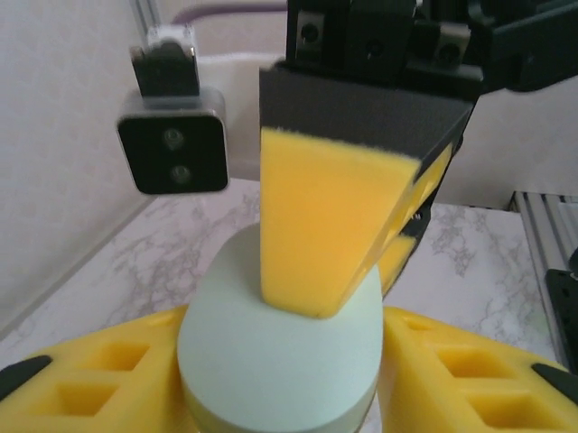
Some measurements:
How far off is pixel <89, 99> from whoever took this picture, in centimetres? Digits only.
61.3
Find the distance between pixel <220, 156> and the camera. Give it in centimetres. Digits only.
15.0
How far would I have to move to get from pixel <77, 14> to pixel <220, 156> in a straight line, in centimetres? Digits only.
60.3
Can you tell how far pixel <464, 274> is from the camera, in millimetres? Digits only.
519
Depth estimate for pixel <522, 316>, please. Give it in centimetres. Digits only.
45.5
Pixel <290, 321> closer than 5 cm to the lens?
Nope
